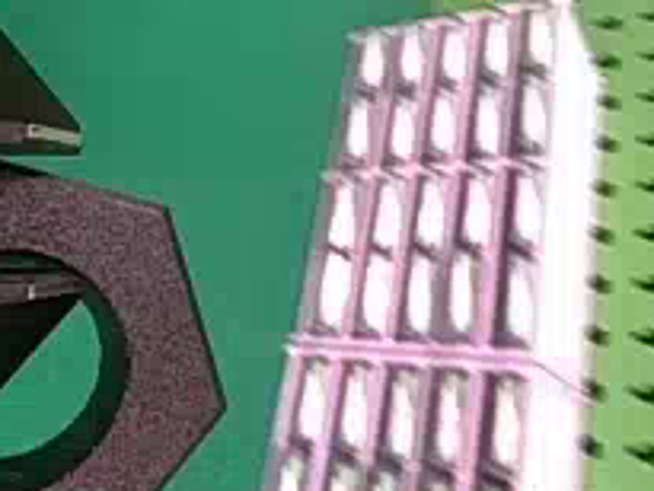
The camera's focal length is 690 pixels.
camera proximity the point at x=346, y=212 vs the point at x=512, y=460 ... the point at x=512, y=460
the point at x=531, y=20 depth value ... 23.7 inches
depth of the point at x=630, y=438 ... 23.2 inches
